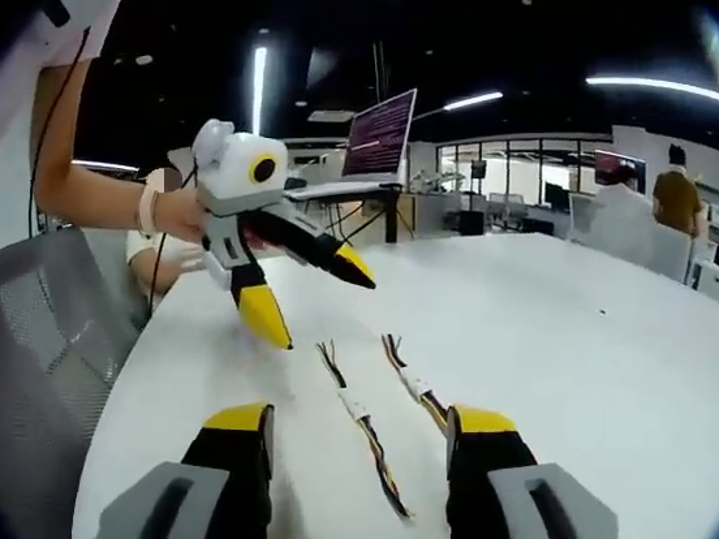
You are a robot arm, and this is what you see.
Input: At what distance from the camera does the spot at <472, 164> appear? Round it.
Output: I'd estimate 436 centimeters.
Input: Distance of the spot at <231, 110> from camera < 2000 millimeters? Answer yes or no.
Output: no
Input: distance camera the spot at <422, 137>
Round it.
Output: The camera is 583 centimeters from the spot at <422, 137>.
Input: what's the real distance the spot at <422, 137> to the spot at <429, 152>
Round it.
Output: ~41 centimeters
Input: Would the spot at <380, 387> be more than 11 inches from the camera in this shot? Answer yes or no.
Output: no
